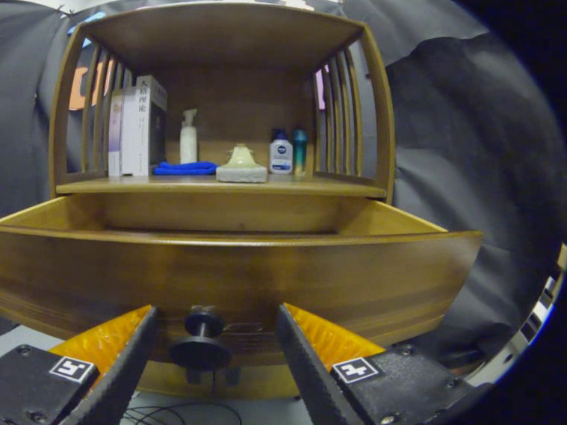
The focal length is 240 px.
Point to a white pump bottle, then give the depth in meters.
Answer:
(189,138), 0.559 meters

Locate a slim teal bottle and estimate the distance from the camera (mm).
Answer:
(300, 150), 653 mm

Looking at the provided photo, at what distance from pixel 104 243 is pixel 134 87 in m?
0.491

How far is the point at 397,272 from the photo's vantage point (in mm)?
168

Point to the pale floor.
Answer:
(252, 410)

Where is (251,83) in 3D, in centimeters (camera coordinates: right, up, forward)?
(-6.7, 43.0, 60.1)

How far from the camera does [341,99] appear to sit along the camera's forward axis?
0.476m

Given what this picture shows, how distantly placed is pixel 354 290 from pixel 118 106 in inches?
22.75

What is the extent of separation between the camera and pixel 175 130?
0.584 meters

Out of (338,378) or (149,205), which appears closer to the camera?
(338,378)

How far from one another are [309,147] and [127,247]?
626 millimetres

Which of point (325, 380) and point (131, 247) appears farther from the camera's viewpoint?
point (131, 247)

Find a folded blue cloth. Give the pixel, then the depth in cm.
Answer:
[184,167], 48.0 cm

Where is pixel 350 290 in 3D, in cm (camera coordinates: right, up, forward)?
(5.1, -6.2, 16.0)

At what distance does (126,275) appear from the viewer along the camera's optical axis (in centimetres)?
12.0

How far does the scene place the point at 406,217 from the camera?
11.19 inches

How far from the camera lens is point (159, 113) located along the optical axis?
0.492 meters

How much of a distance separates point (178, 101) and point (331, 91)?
16.40 inches

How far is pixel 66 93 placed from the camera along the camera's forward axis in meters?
0.224

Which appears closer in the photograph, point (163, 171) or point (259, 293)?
point (259, 293)

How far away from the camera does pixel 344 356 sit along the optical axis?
0.089 metres

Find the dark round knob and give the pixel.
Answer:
(202, 339)

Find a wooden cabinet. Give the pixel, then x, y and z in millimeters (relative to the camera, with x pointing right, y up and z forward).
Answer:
(222,40), at (-103, 458, 403)
